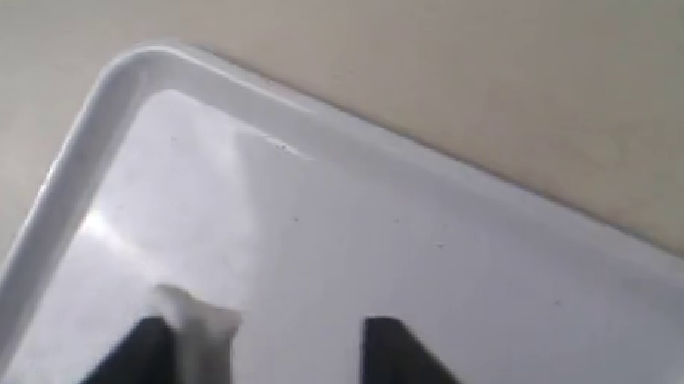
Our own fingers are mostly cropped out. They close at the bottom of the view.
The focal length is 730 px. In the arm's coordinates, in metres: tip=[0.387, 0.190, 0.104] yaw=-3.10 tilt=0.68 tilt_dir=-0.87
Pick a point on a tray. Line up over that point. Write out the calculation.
Tray: pixel (467, 297)
Spot straight below the gripper: (431, 339)
Gap right in the picture ≈ 0.012 m
Gap up in the picture ≈ 0.014 m
Picture right, in the arm's axes = (cos(yaw), sin(yaw)) = (cos(-3.10), sin(-3.10)) = (-0.999, -0.042)
Picture up, in the arm's axes = (-sin(yaw), cos(yaw)) = (0.042, -0.999)
Move = gap right · picture right + gap up · picture up = 0.012 · (-0.999, -0.042) + 0.014 · (0.042, -0.999) = (-0.011, -0.014) m
New position = tip + move = (0.387, 0.190) + (-0.011, -0.014) = (0.376, 0.176) m
Length of the move = √((-0.011)² + (-0.014)²) = 0.018 m
Lined up before moving (within 0.02 m)? 0.018 < 0.02, so yes
